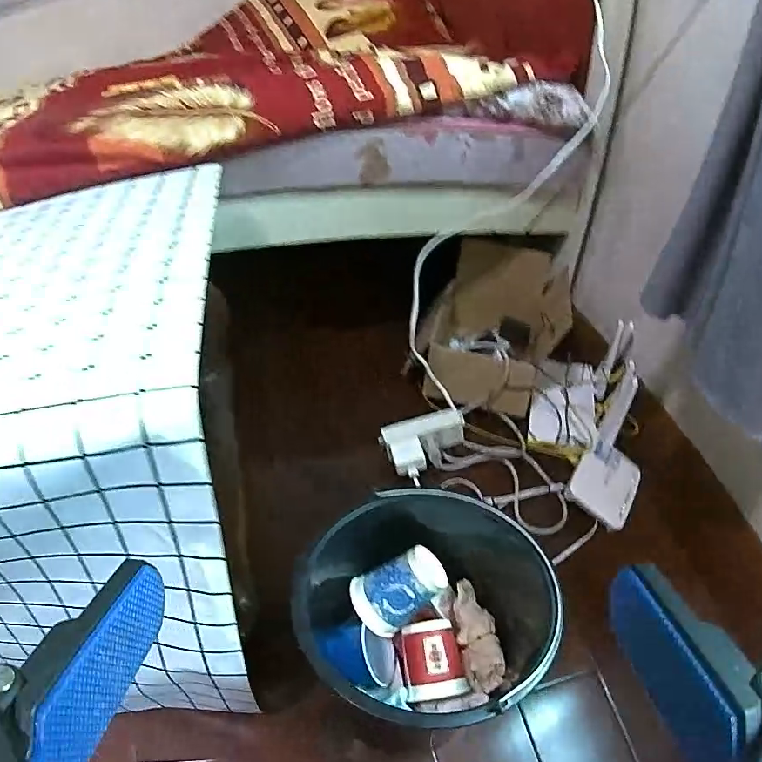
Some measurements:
In the real scene, the red cup at 430,657 and the trash bin at 474,539 are separated by 13.2 cm, point to point.
End to end, the blue cup at 396,590 spans about 10.1 cm.
The camera is separated from the red cup at 430,657 by 50.9 cm.
